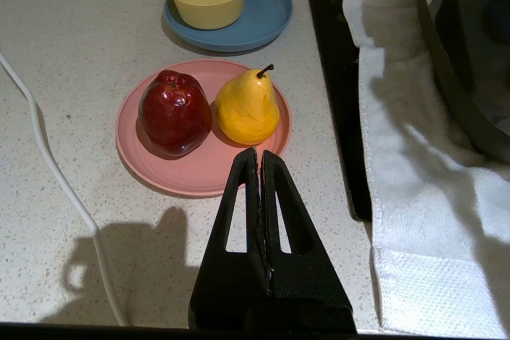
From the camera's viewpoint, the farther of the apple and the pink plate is the pink plate.
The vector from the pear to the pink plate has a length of 10.7cm.
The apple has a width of 7.3cm.
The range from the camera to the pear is 29.6cm.
